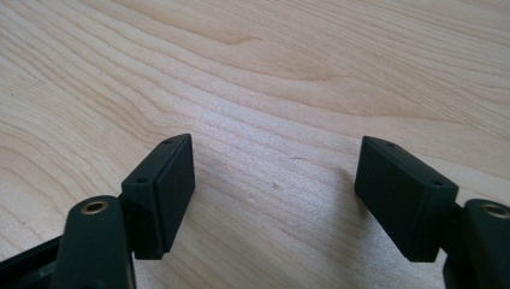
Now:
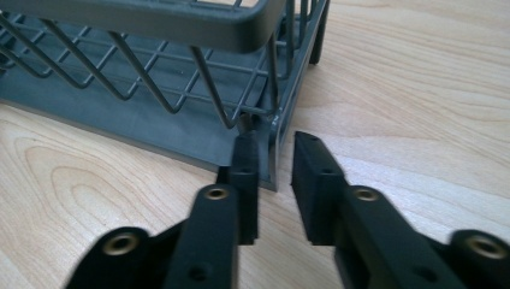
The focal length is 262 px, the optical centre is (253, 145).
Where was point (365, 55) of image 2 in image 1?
[371, 30]
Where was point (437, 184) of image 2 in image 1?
[468, 174]
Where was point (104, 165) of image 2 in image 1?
[32, 141]
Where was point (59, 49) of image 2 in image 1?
out of view
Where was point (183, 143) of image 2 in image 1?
moved
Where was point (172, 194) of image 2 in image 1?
hidden
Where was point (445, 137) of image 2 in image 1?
[469, 121]
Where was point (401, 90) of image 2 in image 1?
[414, 68]
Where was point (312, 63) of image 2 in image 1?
hidden
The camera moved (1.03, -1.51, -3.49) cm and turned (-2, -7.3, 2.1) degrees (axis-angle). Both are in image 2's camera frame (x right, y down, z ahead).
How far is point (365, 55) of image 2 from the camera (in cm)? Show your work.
Match in image 1: (371, 30)
Lens distortion: small
Without the rotation = (371, 30) rotated by (2, 7.3, -2.1) degrees = (411, 5)
Shift in y = 5 − 55 = -50 px
Pixels from centre = 5 − 145 = -140 px
Depth = (focal length × move down − pixels from centre × move ahead) / shift = (262 × (-1.51) − (-140) × (-3.49)) / (-50) = (-395.62 − 488.6) / (-50) = -884.22 / (-50) = 17.7 cm
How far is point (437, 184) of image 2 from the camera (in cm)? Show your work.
Match in image 1: (468, 174)
Lens distortion: small
Without the rotation = (468, 174) rotated by (2, 7.3, -2.1) degrees = (531, 158)
Shift in x = 531 − 437 = 94 px
Pixels from centre = 531 − 253 = 278 px
Depth = (focal length × move right − pixels from centre × move ahead) / shift = (262 × 1.03 − 278 × (-3.49)) / 94 = (269.86 − (-970.22)) / 94 = 1240.08 / 94 = 13.2 cm
